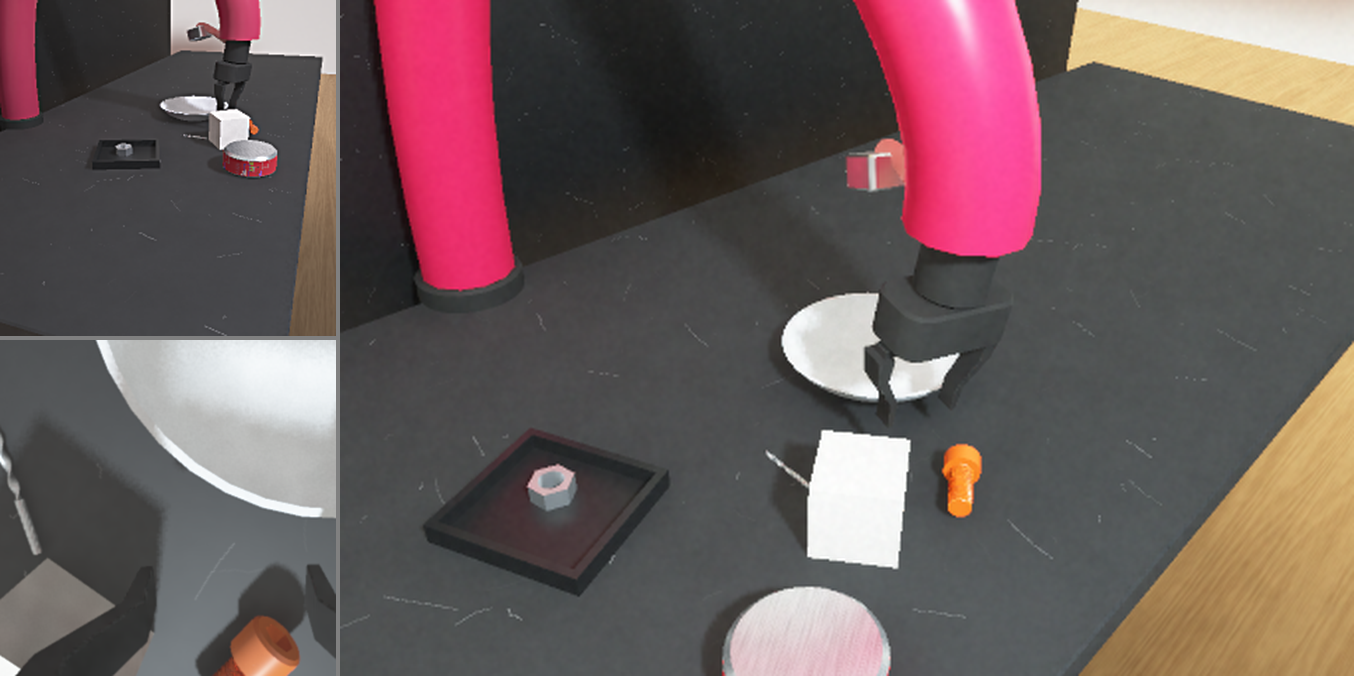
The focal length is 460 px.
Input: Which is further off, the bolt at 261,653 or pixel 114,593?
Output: pixel 114,593
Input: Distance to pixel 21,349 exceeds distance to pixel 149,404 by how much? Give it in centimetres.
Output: 3.0
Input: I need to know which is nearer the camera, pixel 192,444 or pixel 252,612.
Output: pixel 192,444
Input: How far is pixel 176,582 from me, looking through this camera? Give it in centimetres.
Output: 19.3
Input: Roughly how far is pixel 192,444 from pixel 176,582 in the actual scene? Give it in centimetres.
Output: 6.8
